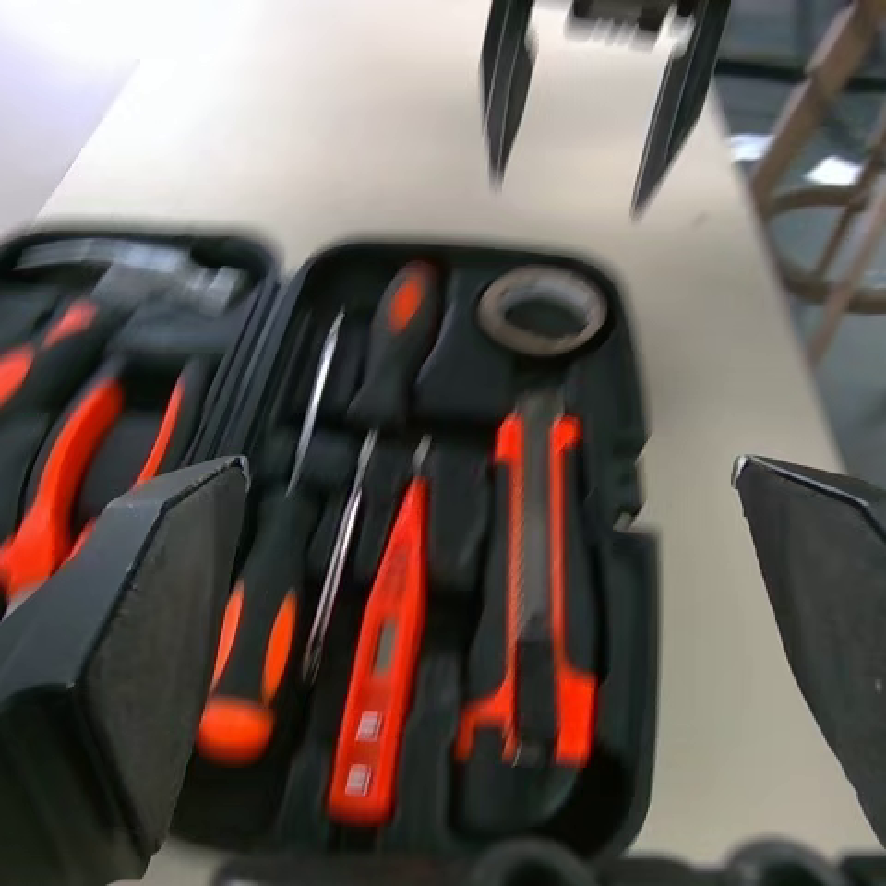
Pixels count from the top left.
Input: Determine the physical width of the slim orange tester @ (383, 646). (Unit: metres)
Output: 0.017 m
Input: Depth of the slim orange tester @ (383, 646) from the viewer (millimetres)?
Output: 207 mm
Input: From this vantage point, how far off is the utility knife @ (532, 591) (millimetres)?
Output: 216 mm
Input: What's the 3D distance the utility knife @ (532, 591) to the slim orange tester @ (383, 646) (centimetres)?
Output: 4.7 cm
